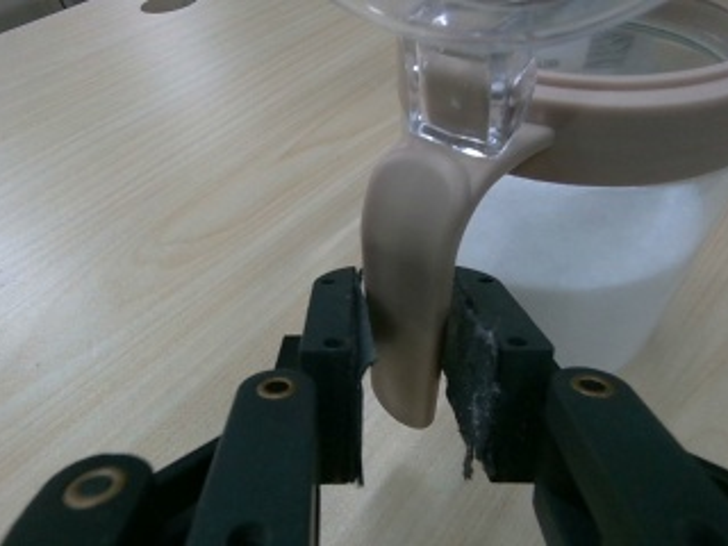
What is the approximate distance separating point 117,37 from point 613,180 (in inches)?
15.79

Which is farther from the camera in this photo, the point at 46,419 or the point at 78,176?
the point at 78,176

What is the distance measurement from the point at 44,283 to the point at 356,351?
0.572 ft

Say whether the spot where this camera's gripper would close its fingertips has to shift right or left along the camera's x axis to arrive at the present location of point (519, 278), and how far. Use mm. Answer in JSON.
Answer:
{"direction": "right", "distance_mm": 21}

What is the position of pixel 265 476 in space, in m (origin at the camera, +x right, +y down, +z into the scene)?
(-0.011, 0.023, 0.055)

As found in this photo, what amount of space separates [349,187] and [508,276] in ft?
0.43

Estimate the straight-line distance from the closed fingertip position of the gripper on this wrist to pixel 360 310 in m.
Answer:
0.03

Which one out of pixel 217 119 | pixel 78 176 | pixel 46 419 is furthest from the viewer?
pixel 217 119

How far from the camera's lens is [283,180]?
8.96 inches

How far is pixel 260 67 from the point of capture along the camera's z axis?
31.2cm

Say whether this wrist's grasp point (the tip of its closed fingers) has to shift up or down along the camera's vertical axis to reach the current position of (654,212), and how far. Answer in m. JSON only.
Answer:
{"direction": "up", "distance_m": 0.019}

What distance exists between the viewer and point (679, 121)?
77 millimetres

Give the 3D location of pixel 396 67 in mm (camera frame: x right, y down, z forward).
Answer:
(20, -123, 295)

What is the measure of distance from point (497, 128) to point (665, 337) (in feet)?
0.41

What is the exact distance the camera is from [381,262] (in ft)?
0.24

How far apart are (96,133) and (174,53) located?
0.327 ft

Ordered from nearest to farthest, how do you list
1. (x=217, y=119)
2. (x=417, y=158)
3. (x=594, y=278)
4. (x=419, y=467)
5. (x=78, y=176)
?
(x=417, y=158), (x=594, y=278), (x=419, y=467), (x=78, y=176), (x=217, y=119)

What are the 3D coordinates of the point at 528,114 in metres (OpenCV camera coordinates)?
(0.027, -0.026, 0.080)

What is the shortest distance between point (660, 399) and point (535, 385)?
0.09 m

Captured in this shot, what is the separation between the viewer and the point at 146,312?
18.1 cm

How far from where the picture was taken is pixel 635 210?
8.4 centimetres

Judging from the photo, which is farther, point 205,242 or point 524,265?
point 205,242

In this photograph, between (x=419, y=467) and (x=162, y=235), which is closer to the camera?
(x=419, y=467)

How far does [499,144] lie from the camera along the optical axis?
0.07 m

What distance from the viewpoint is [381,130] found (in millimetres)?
249

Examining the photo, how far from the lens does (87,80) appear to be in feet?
1.06

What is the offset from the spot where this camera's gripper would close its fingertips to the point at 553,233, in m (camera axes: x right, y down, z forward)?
(0.025, -0.015, -0.025)
